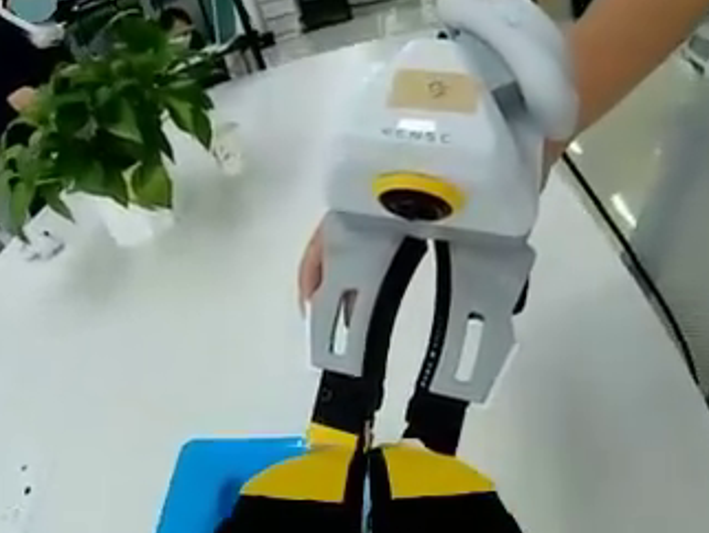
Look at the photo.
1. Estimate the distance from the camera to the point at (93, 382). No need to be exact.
Its depth is about 451 millimetres.
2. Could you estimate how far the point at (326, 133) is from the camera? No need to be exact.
867 millimetres from the camera.
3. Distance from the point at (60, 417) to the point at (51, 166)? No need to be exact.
Around 337 millimetres.
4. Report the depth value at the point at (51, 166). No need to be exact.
Around 532 millimetres.
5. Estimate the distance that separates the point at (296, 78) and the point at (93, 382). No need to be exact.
Around 1189 millimetres, point to point.
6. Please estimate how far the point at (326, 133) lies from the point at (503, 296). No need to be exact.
My estimate is 755 millimetres.
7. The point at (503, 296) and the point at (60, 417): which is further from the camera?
It would be the point at (60, 417).
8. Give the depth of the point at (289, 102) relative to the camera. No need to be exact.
About 1156 millimetres.
